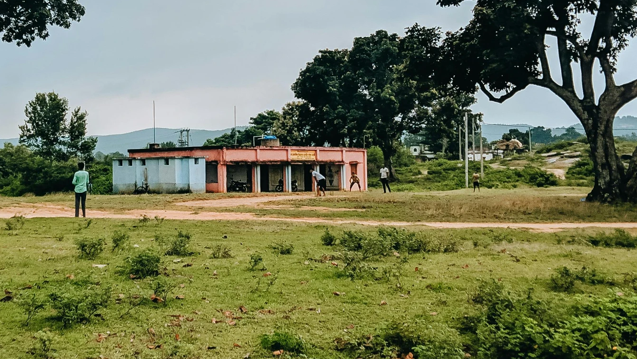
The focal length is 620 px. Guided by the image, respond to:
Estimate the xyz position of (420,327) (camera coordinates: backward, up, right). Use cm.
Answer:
(-716, -160, 106)

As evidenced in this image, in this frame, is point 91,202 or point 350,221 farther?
point 91,202

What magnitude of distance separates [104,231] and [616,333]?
12.1m

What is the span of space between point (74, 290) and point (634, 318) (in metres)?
6.45

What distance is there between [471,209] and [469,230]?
25.6 ft

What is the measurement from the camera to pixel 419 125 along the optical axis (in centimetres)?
6410

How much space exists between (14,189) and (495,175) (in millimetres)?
39890

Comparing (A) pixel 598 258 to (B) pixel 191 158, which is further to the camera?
(B) pixel 191 158

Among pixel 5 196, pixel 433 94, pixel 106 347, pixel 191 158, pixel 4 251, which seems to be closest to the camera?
pixel 106 347

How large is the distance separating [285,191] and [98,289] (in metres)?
44.4

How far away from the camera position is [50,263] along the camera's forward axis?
10.4m

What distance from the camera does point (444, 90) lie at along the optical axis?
33.0 m

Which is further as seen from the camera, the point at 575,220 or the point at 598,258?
the point at 575,220

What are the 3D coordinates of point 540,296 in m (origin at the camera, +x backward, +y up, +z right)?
(-8.97, -1.53, 2.88)

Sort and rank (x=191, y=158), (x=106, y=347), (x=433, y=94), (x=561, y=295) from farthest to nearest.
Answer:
(x=433, y=94) > (x=191, y=158) > (x=561, y=295) > (x=106, y=347)

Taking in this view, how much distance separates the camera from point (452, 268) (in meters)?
11.4

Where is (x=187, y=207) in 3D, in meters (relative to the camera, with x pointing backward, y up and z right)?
(-28.08, -1.29, -6.10)

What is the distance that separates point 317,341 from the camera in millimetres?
6989

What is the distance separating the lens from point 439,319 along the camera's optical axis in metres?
7.90

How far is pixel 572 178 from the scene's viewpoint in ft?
184

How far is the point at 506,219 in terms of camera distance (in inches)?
915

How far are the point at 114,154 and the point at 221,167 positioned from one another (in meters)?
13.7

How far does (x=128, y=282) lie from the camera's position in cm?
915
